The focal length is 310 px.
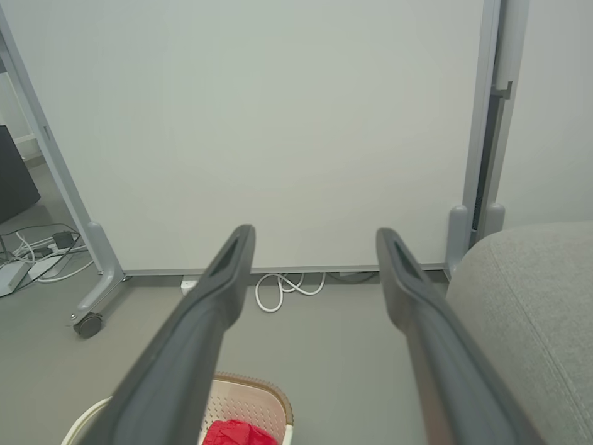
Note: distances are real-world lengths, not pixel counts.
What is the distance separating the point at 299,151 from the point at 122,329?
0.666 metres

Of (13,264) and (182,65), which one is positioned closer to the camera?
(182,65)

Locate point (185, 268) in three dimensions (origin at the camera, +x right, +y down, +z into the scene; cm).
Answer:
(-32.1, 13.3, 91.4)

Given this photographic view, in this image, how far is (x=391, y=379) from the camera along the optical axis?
1.968ft

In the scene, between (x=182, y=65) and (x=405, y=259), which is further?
(x=182, y=65)

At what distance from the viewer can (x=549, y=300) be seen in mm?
278

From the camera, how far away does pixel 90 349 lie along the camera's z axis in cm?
80.0

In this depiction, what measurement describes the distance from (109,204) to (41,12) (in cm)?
44.3

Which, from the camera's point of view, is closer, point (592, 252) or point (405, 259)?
point (405, 259)

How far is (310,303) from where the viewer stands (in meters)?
0.825

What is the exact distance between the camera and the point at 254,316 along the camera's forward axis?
815mm

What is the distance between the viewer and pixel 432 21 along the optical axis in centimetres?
52.5

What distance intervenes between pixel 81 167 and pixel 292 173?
0.545m

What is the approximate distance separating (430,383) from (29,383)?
3.255 feet

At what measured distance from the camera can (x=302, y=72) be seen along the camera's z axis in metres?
0.606

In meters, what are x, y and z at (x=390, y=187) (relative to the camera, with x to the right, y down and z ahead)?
(0.216, -0.080, 0.690)

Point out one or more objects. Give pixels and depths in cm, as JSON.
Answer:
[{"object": "seat", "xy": [584, 298], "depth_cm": 26.2}, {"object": "basket", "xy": [245, 398], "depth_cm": 48.8}, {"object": "power strip", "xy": [5, 272], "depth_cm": 115.8}]

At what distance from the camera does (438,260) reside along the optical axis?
2.502 feet
